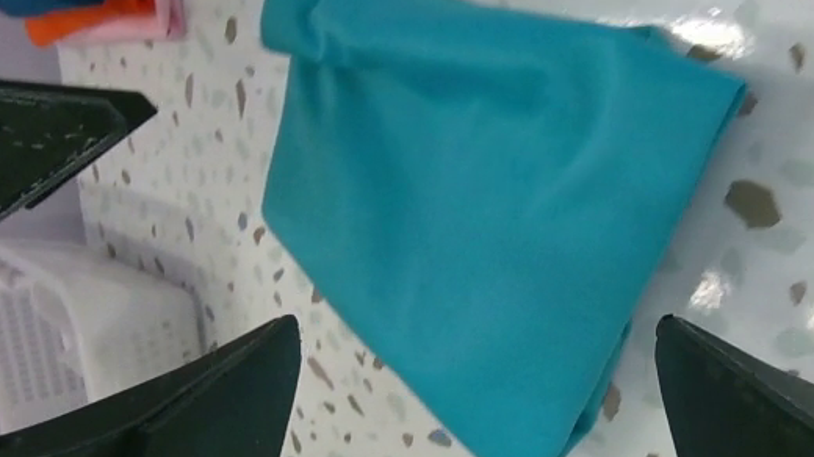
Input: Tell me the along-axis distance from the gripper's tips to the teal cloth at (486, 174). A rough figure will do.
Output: 11 centimetres
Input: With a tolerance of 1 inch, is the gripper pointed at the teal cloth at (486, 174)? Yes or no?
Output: no
